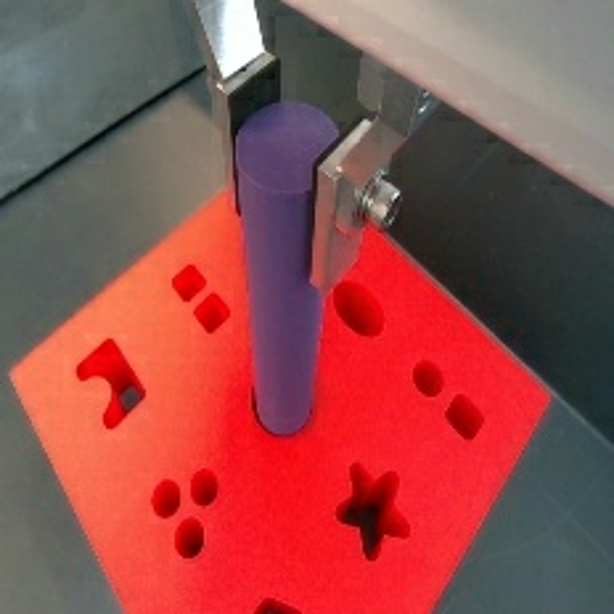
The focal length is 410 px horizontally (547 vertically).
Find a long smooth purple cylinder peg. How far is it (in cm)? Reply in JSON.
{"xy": [279, 149], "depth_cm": 12.0}
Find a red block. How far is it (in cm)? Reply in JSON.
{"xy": [202, 520], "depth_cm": 20.9}
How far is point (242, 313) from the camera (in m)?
0.262
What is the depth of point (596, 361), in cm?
26.7
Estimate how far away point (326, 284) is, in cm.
12.6
